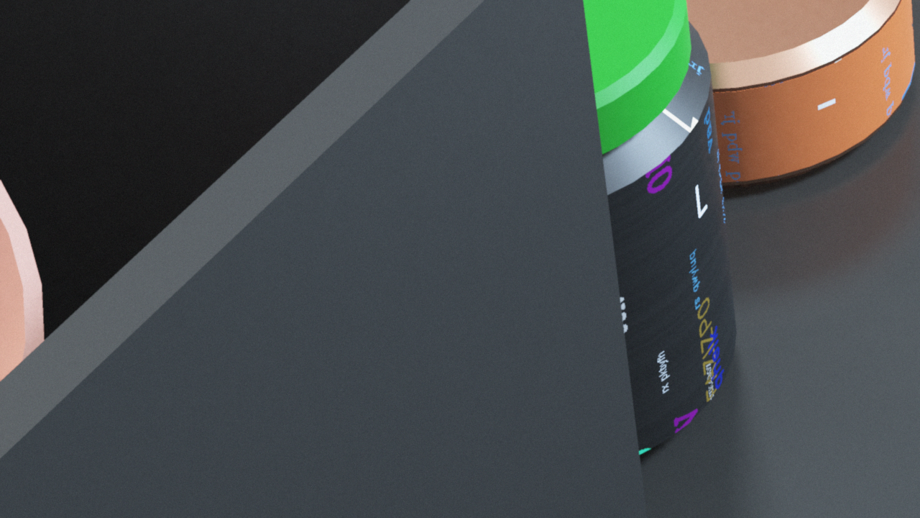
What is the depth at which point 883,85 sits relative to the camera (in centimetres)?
85.1

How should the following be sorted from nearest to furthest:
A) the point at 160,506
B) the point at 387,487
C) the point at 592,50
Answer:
the point at 160,506, the point at 387,487, the point at 592,50

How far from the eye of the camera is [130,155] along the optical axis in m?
0.741

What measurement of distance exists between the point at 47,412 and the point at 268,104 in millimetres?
155

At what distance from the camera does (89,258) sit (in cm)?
77.1

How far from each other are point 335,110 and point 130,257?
6.34 inches

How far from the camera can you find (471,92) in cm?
63.3

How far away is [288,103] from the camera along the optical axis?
702 millimetres

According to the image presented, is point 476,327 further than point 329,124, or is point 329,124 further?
point 476,327

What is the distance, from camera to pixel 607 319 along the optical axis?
2.280 ft

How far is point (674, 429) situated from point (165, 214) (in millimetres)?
117

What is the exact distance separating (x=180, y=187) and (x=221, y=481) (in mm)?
142

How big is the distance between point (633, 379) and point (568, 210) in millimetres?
104

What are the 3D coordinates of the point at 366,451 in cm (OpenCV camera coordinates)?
(-1.6, 3.2, 63.9)

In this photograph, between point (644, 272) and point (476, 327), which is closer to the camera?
point (476, 327)

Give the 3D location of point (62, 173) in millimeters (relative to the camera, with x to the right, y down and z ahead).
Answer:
(-79, -17, 759)

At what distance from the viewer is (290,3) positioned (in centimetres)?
68.4

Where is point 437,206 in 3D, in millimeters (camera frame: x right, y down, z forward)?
(-4, -9, 634)

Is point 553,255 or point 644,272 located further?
point 644,272

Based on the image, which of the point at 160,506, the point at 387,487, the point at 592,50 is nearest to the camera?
the point at 160,506

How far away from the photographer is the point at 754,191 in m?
0.852

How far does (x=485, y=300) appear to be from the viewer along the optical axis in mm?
657

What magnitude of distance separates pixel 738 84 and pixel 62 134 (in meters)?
0.161
